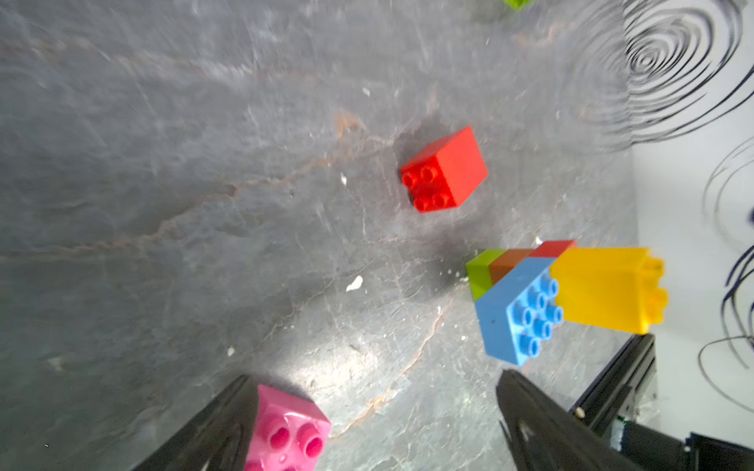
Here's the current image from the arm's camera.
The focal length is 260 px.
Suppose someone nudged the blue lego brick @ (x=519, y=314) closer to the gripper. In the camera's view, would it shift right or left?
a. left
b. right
a
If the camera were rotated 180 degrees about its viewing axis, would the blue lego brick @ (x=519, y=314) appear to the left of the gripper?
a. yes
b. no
a
